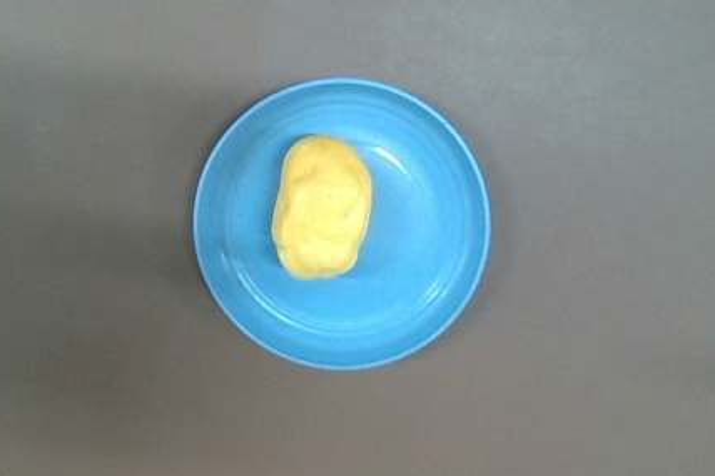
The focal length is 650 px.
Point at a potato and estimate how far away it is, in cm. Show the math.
Position in the image: (323, 207)
Endpoints: (310, 278), (336, 139)
Span in pixels = √((336 - 310)² + (278 - 139)²) = 141 px
Real span ≈ 9.1 cm
Depth = focal length · real span / span in pixels = 650 · 9.1 / 141 = 42.0 cm
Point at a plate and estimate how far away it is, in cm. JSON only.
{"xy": [430, 258], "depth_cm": 45.3}
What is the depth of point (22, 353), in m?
0.501
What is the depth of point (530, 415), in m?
0.494
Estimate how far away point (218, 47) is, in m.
0.420
